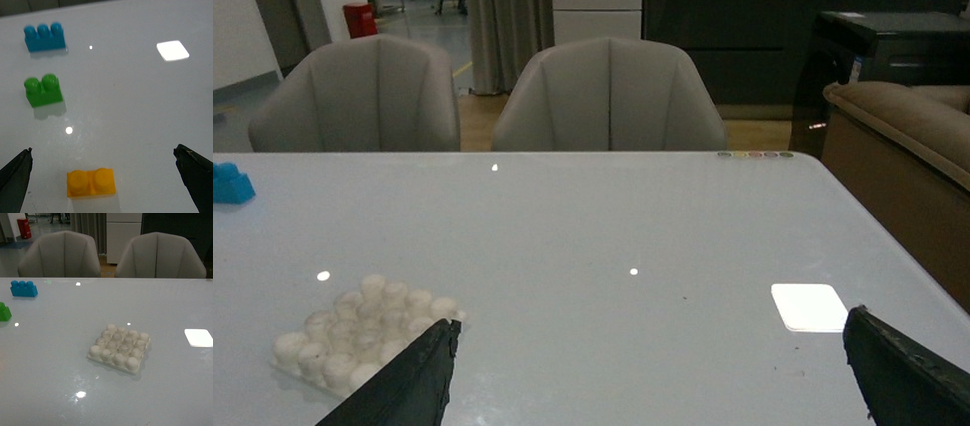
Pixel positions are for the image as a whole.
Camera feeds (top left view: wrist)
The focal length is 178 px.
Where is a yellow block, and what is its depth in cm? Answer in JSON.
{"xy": [91, 182], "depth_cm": 22.1}
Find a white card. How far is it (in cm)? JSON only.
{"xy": [172, 50], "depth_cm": 42.4}
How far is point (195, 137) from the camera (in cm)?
29.8
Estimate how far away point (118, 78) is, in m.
0.385
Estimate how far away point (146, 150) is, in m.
0.290
